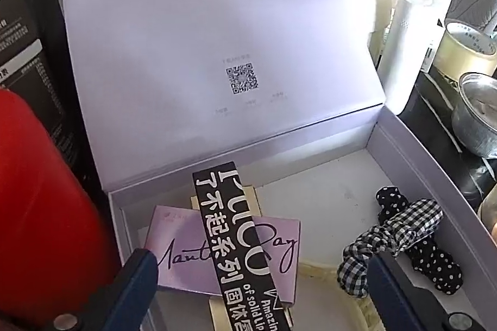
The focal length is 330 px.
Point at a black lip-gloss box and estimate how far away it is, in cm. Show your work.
Position in the image: (244, 275)
Edge pixels: (218, 281), (268, 264)
Apparent size = √((268 − 218)² + (281 − 264)²) = 53 px
Physical size ≈ 2.5 cm
Distance from the camera = focal length × physical size / apparent size = 330 × 2.5 / 53 = 15.6 cm
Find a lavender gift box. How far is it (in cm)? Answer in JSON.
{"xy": [444, 195], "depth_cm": 22.1}
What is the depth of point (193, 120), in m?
0.216
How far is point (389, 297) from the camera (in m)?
0.092
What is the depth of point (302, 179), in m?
0.276
